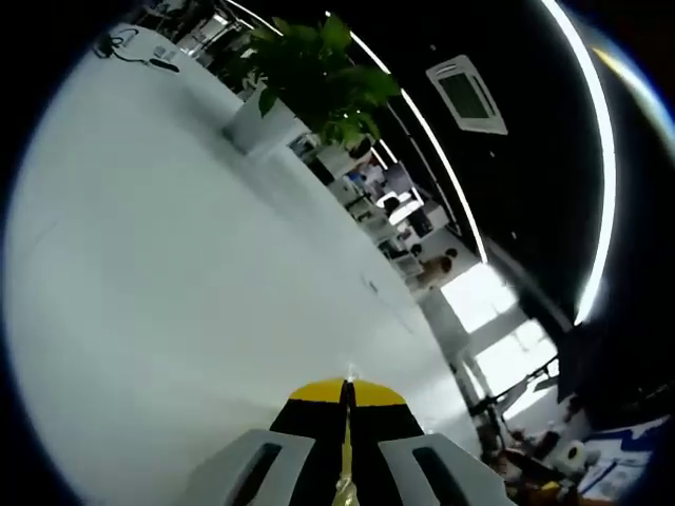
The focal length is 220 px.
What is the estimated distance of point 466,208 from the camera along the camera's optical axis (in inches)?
157.61

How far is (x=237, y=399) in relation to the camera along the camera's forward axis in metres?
0.12

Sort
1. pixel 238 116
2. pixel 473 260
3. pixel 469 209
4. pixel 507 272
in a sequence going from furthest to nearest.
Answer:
pixel 473 260 > pixel 507 272 > pixel 469 209 > pixel 238 116

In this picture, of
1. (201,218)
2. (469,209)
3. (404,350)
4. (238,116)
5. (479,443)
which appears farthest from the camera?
(469,209)

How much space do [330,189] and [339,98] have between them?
2.75m

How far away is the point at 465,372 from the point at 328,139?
235.6 centimetres

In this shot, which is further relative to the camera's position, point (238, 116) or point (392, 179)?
point (392, 179)

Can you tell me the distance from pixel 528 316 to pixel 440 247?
3302 millimetres

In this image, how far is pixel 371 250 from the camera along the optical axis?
96.4cm

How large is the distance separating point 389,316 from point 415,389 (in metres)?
0.20

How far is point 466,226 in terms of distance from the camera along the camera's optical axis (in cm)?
531.3

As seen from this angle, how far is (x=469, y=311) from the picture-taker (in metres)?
4.63

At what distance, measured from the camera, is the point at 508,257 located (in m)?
3.74

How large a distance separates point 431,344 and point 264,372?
34.18 inches

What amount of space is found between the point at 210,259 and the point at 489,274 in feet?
19.28

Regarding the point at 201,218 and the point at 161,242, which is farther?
the point at 201,218

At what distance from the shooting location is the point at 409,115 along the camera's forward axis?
361.7cm

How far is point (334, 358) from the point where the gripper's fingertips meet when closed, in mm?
132

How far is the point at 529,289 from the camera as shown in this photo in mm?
3447

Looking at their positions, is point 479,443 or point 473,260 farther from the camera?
point 473,260

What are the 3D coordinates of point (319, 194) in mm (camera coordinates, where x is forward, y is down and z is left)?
(732, -275, 102)

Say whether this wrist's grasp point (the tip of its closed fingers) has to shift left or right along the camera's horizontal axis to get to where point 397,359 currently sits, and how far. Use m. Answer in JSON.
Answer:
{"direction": "right", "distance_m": 0.099}

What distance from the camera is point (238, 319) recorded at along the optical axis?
0.537ft

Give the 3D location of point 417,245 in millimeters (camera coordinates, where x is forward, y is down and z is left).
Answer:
(3375, -459, -1069)

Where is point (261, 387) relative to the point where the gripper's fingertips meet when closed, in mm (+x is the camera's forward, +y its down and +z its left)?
(17, 33, 62)

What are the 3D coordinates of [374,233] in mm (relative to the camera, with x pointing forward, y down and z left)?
(3023, -561, -358)

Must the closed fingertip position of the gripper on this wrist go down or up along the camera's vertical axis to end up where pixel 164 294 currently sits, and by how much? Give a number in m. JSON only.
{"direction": "up", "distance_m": 0.037}
